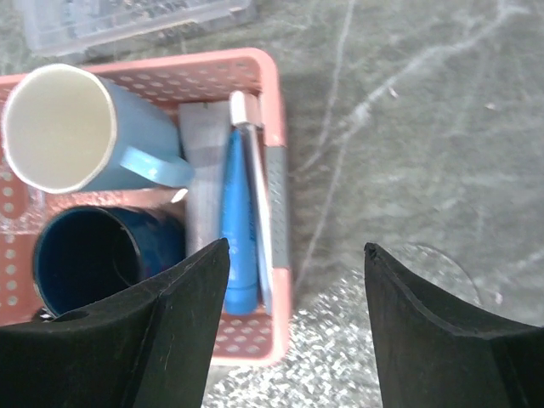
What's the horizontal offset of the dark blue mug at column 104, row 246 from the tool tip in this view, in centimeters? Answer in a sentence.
Compared with the fingertips, the dark blue mug at column 104, row 246 sits off to the side by 17.0 centimeters to the left.

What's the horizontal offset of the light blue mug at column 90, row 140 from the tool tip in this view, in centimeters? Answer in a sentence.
Compared with the fingertips, the light blue mug at column 90, row 140 sits off to the side by 15.3 centimeters to the left.

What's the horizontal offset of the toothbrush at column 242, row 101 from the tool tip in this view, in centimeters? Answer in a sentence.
Compared with the fingertips, the toothbrush at column 242, row 101 sits off to the side by 4.6 centimeters to the left.

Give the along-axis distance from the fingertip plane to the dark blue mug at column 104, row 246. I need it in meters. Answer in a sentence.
Along the tool axis, the dark blue mug at column 104, row 246 sits beyond the tool tip by 0.092 meters.

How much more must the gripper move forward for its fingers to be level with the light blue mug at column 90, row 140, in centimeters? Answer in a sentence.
The forward distance from the fingertips along the tool axis to the light blue mug at column 90, row 140 is 12.3 centimeters.

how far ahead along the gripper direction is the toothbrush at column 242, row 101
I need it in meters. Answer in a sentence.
Counting only the direction the gripper points, the toothbrush at column 242, row 101 is ahead of the jaw tips by 0.161 meters.

